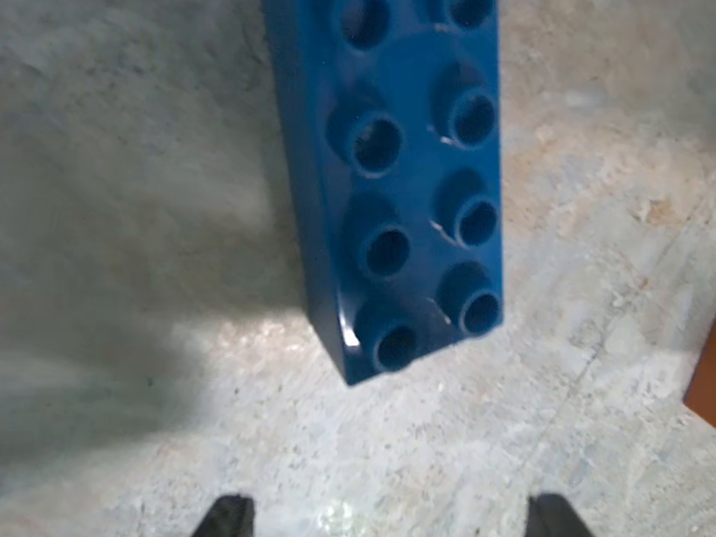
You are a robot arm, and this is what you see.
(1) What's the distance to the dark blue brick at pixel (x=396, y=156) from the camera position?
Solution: 82 millimeters
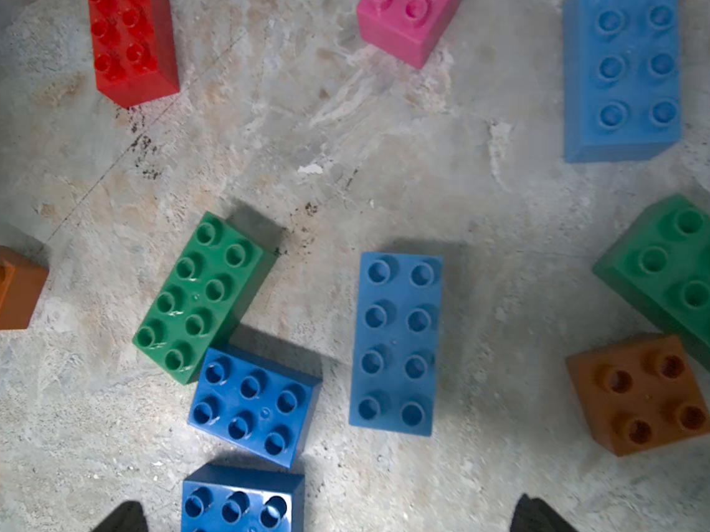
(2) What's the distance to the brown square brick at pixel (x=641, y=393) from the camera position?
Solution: 155 millimeters
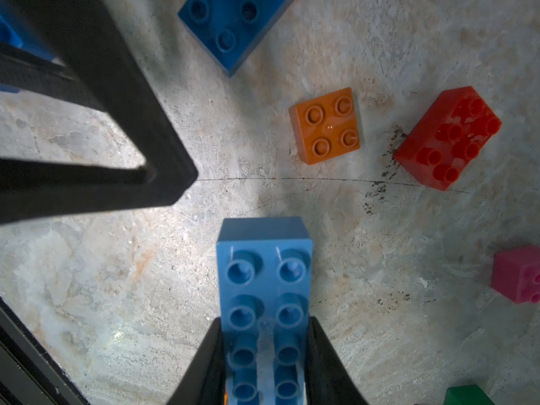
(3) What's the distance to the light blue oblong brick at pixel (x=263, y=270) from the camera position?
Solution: 74 millimeters
